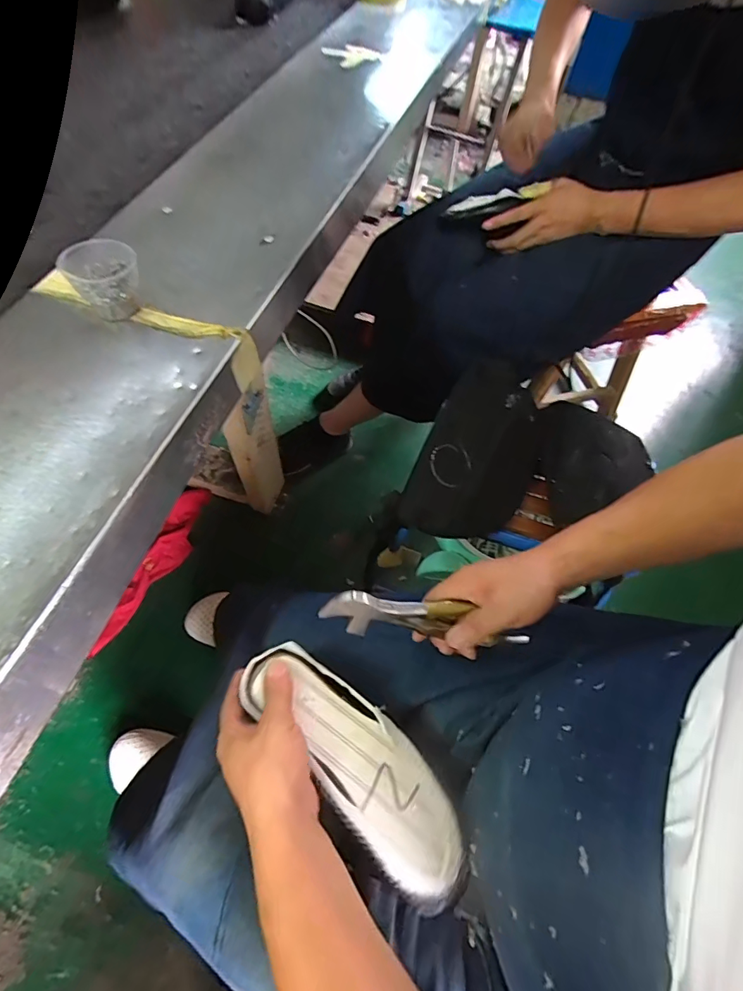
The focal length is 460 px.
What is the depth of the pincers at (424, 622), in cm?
41.5
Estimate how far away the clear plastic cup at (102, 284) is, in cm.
43.9
